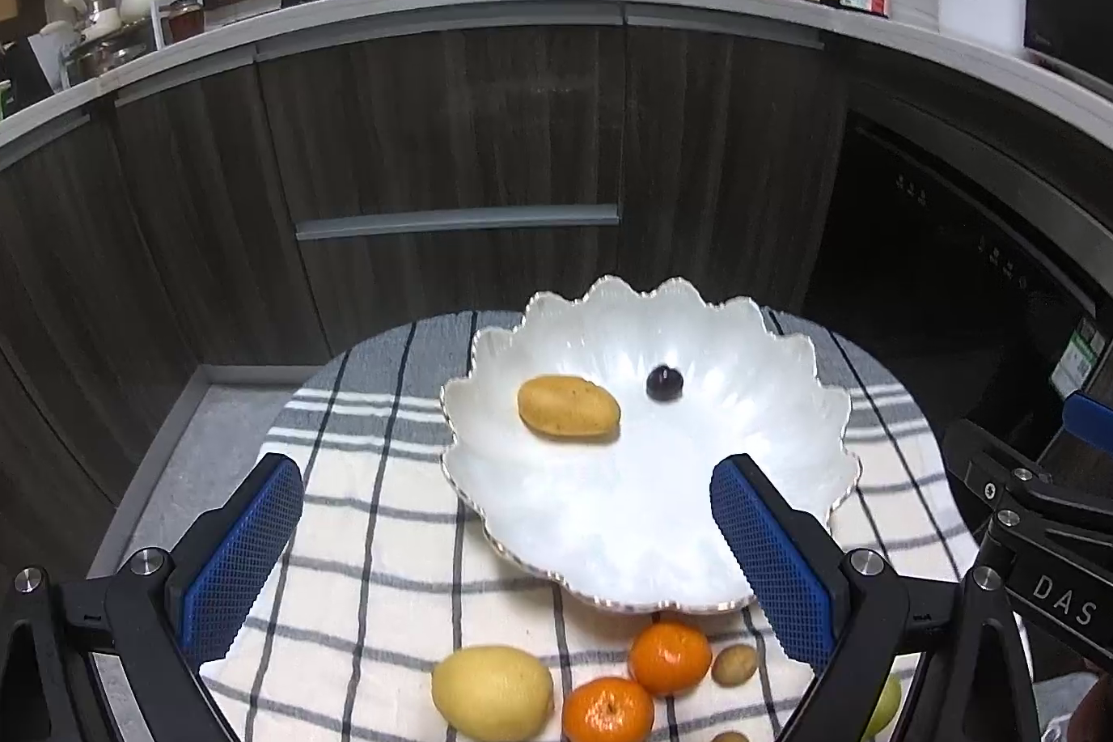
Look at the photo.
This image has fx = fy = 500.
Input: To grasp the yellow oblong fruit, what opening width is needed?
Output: 5.0 centimetres.
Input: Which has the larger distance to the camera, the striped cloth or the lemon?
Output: The striped cloth.
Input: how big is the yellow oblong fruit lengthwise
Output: 7.5 centimetres.
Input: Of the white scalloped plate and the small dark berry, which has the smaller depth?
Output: The white scalloped plate.
